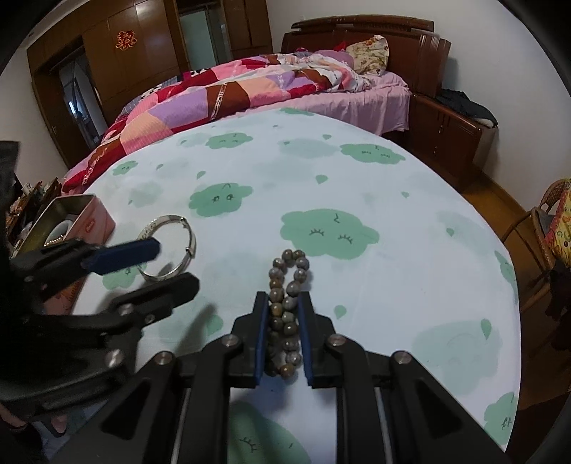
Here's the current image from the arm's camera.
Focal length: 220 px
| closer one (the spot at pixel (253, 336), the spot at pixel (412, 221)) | spot at pixel (253, 336) |
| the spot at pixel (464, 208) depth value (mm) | 142 |
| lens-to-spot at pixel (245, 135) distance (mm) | 268 |
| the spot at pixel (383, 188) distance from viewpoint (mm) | 169 |
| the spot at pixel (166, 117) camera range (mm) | 671 |
